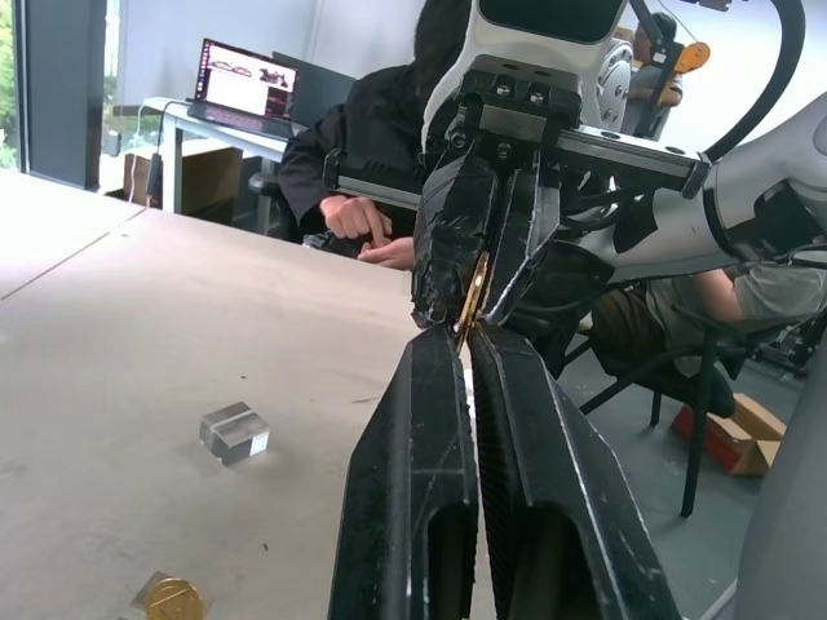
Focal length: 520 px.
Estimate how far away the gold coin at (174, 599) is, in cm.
19.3
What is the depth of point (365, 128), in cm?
93.2
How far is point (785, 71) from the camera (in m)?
0.184
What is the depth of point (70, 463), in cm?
25.7
